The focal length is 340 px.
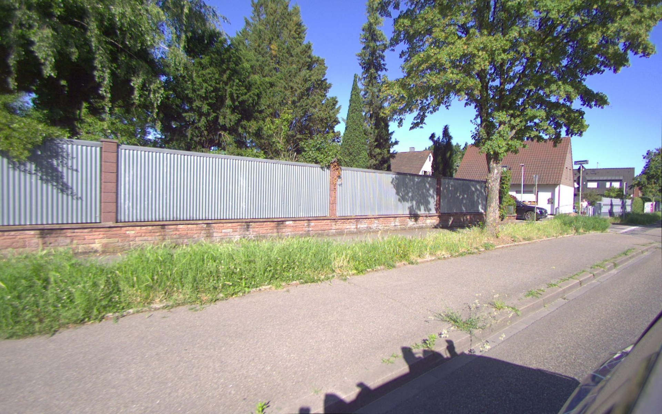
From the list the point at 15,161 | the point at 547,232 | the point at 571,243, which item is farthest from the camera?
the point at 547,232

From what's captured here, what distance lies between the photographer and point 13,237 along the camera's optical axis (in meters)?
6.12

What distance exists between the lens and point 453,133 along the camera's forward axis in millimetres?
16403

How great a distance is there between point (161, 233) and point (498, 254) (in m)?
8.09

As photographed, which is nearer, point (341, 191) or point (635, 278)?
point (635, 278)

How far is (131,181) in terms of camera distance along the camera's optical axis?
727 centimetres

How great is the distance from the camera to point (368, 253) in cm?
689

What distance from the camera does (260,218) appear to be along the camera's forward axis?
9284 millimetres

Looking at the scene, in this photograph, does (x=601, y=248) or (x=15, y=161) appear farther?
(x=601, y=248)

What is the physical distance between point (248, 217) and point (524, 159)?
35.4 metres

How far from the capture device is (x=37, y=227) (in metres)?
6.28

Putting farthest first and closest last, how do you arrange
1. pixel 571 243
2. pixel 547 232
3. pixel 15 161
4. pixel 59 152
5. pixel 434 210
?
pixel 434 210 → pixel 547 232 → pixel 571 243 → pixel 59 152 → pixel 15 161

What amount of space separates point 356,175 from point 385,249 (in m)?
4.63

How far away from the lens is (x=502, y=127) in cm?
1056

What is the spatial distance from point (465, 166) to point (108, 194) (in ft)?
127

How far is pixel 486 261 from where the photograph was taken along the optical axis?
24.6ft

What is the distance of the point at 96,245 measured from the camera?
6.89 meters

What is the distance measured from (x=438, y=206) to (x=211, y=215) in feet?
33.2

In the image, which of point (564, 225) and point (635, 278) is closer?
point (635, 278)

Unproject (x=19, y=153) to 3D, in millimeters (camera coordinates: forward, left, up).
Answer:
(5613, 5035, 790)

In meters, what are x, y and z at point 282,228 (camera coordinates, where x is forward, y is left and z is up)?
(9.83, 1.25, -0.69)

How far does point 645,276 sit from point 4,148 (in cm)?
1233

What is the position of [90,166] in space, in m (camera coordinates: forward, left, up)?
(6.82, 4.69, 0.69)
